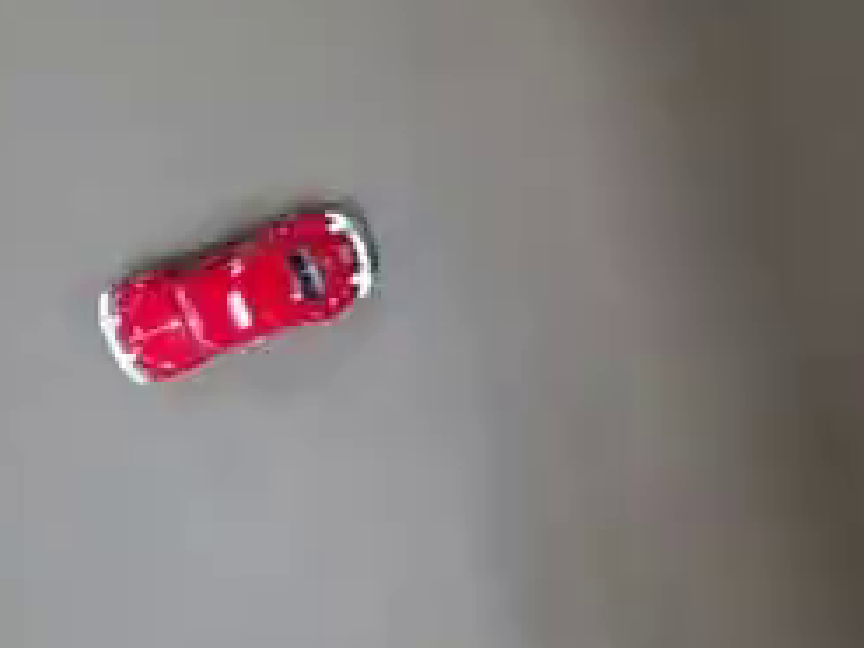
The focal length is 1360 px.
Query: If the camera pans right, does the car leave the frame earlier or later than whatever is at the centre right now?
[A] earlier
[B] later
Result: [A]
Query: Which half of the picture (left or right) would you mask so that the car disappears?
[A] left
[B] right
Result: [A]
